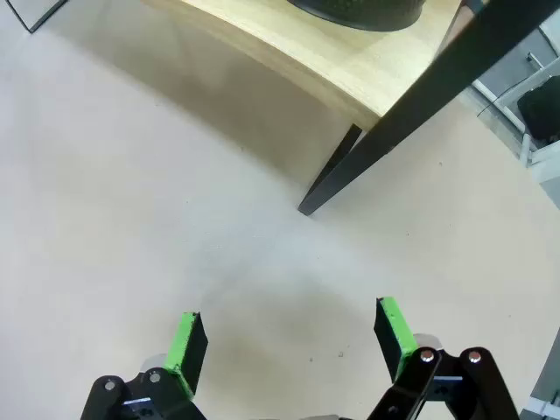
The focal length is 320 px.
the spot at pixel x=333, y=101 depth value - 12 centimetres
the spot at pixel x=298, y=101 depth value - 28 centimetres
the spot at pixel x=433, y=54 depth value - 11 centimetres
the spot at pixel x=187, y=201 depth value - 25 centimetres
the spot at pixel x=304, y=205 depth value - 25 centimetres
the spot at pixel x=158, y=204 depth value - 25 centimetres
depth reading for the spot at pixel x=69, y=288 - 23 centimetres
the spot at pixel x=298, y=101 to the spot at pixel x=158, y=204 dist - 16 centimetres
